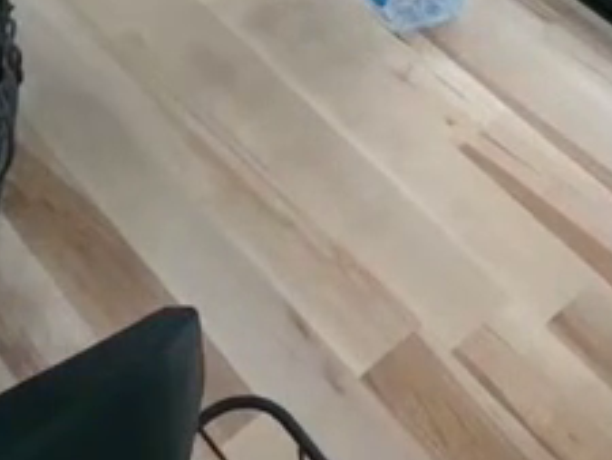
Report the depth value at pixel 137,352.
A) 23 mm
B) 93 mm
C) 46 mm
B
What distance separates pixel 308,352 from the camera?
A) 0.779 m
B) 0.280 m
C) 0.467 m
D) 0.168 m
C
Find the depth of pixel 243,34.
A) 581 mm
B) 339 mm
A
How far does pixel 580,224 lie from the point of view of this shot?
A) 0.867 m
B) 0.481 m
B
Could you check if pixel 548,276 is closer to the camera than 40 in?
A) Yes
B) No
A
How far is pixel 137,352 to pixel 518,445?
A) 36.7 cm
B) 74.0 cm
A
